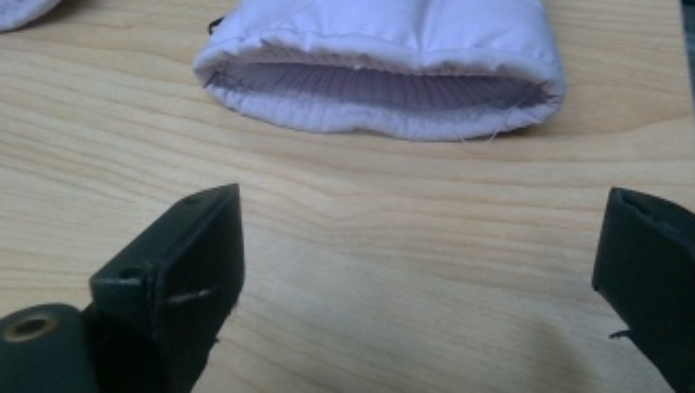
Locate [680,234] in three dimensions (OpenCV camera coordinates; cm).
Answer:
(5.2, 0.6, 7.0)

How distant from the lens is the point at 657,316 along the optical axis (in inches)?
2.97

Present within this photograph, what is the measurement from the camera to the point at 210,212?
0.274ft

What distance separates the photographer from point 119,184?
0.521 feet

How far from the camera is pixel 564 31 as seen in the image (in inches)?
7.07

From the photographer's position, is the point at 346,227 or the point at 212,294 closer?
the point at 212,294

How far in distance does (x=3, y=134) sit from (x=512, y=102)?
18.3 centimetres

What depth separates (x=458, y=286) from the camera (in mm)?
122

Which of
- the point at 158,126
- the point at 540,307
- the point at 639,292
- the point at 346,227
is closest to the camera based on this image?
the point at 639,292

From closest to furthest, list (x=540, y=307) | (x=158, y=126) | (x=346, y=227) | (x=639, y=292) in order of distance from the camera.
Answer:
(x=639, y=292) → (x=540, y=307) → (x=346, y=227) → (x=158, y=126)

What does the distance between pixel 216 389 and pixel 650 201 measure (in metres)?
0.103

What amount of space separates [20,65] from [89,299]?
0.131 m

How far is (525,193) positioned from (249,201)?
0.084 meters

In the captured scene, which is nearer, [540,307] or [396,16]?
[540,307]

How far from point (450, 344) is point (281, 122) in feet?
0.306

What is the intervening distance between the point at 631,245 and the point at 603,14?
0.141 meters

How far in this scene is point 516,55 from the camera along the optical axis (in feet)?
0.424

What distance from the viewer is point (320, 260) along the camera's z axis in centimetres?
13.2

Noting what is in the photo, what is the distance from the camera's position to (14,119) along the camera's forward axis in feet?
0.610

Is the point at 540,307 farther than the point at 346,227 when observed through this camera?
No

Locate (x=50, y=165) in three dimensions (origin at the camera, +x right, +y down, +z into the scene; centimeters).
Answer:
(-10.3, -1.1, 16.8)

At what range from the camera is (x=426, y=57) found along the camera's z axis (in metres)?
0.129

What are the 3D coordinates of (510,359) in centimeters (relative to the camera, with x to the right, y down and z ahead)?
(3.9, 3.8, 10.9)
